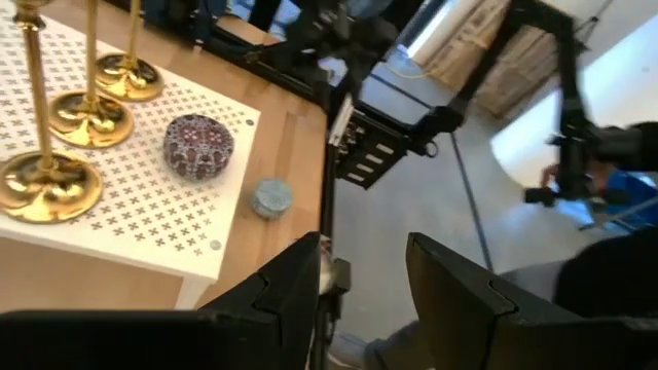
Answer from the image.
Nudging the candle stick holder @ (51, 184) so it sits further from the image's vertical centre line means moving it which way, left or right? Left.
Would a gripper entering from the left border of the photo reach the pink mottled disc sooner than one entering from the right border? Yes.
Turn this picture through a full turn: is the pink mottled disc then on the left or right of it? Left.
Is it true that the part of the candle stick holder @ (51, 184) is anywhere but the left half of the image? No.
